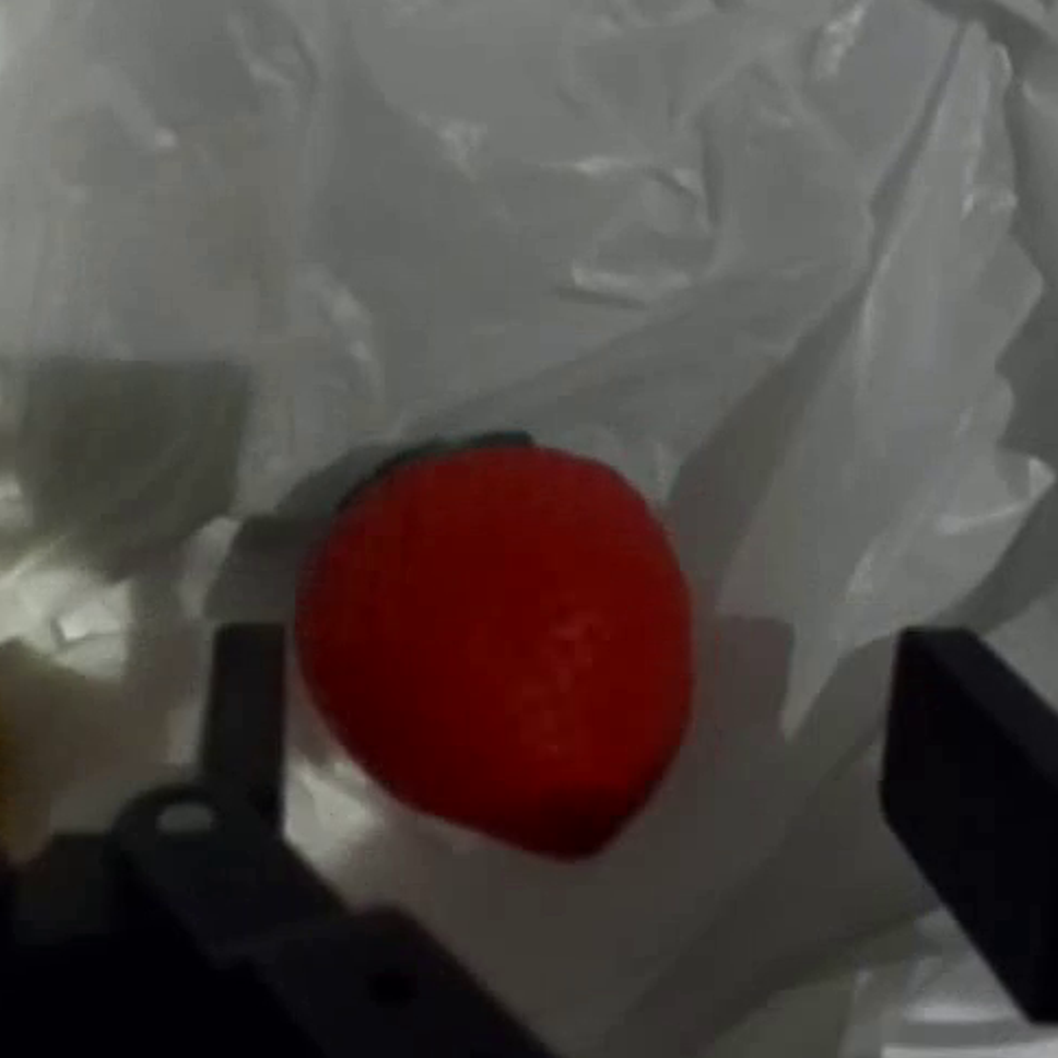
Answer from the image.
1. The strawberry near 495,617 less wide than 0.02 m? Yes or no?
no
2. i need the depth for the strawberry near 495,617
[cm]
~16.8 cm
